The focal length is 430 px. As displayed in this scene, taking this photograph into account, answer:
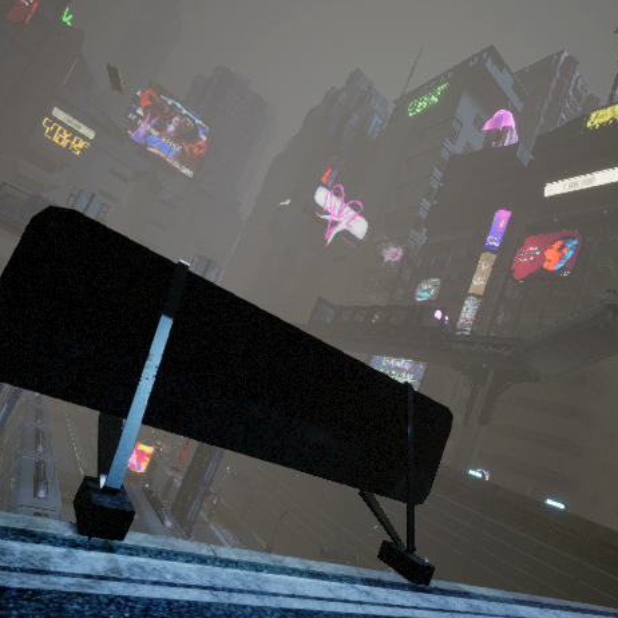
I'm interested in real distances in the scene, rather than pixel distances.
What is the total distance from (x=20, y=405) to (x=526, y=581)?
52355 mm

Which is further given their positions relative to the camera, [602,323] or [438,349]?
[438,349]

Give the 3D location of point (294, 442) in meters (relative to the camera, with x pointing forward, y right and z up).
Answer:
(6.59, -0.22, -2.13)

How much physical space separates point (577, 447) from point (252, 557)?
133 ft

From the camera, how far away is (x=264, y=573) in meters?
4.33

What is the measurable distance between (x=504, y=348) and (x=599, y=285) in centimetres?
1583

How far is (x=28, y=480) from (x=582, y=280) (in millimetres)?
46270

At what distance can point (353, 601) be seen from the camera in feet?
14.4

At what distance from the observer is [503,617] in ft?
19.1

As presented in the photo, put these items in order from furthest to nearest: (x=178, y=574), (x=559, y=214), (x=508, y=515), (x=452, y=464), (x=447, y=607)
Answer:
(x=559, y=214) → (x=452, y=464) → (x=508, y=515) → (x=447, y=607) → (x=178, y=574)

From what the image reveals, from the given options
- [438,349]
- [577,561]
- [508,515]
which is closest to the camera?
[577,561]

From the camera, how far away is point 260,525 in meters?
44.3

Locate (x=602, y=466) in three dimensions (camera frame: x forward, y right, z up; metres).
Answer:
(38.95, 28.29, -15.22)

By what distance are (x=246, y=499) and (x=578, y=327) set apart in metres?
37.2

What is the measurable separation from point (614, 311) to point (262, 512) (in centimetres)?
3764

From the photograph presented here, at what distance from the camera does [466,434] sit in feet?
109

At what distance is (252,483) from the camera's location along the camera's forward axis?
4678 centimetres

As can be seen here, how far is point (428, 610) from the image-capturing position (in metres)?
4.94

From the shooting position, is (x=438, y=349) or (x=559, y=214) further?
(x=559, y=214)

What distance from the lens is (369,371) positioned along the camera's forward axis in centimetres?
738

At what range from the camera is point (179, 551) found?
158 inches

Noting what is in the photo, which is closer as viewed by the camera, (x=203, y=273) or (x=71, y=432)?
(x=203, y=273)

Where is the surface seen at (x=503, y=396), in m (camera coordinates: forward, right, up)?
(41.98, 19.72, -9.01)
